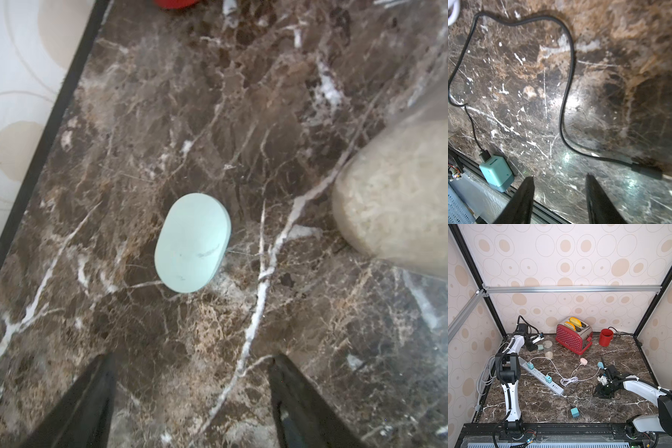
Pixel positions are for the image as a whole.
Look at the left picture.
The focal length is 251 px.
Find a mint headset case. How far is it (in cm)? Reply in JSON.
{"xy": [192, 243], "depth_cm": 15.1}
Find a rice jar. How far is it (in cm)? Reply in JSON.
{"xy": [425, 190], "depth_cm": 10.7}
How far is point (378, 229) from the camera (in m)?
0.116
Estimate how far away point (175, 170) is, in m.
0.183
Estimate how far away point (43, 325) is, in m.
0.220
